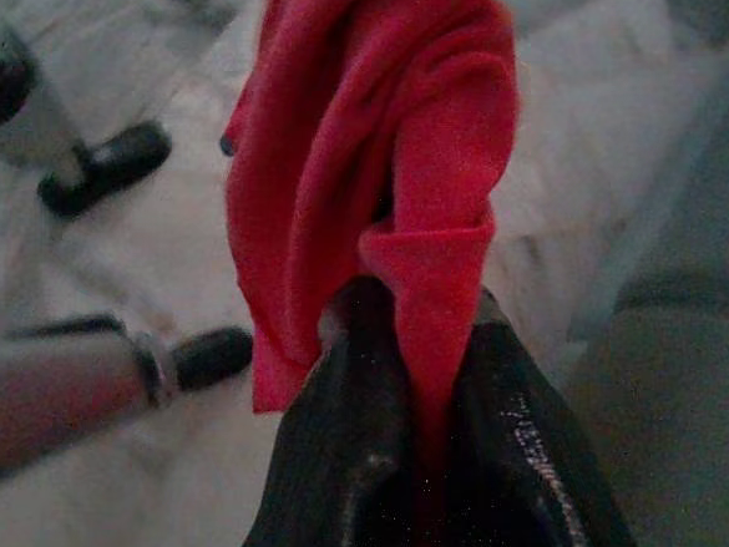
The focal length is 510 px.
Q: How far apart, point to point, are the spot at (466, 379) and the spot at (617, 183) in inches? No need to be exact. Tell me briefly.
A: That's roughly 28 in.
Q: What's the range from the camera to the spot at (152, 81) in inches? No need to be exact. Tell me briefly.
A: 25 in.
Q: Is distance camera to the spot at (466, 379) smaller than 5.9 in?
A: yes
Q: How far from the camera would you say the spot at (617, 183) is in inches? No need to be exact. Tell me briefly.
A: The camera is 27 in from the spot at (617, 183).
